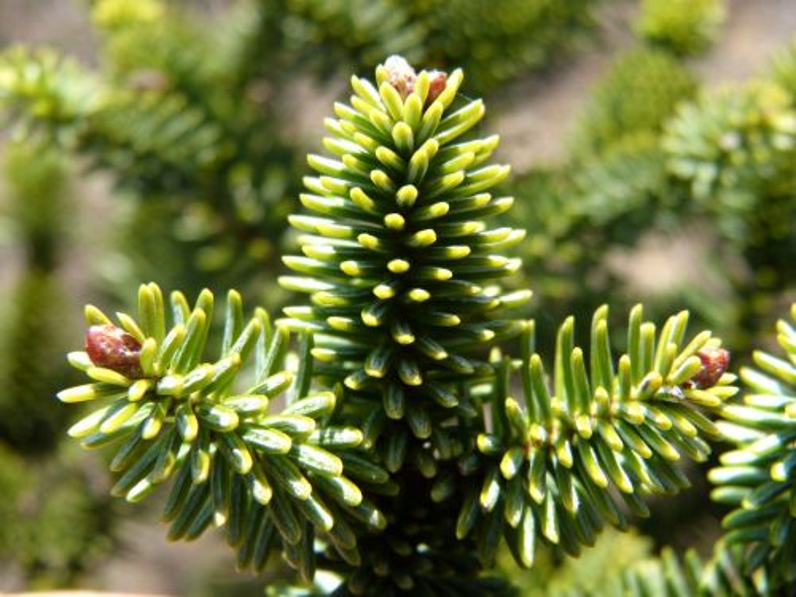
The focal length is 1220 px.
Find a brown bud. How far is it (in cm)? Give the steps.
Location: (115, 351)
Endpoints: (88, 330), (142, 371)
Size in the image = √((142 - 88)² + (371 - 330)²) = 68 px
Real size ≈ 1.1 cm
Depth = focal length × real size / size in the image = 1220 × 1.1 / 68 = 19.7 cm
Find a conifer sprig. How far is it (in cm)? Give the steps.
Location: (405, 249)
Endpoints: (395, 468), (405, 64)
Size in the image = √((405 - 395)² + (468 - 64)²) = 404 px
Real size ≈ 7.3 cm
Depth = focal length × real size / size in the image = 1220 × 7.3 / 404 = 22.0 cm
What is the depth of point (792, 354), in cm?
21.2
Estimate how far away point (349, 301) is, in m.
0.222
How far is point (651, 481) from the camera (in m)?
0.213
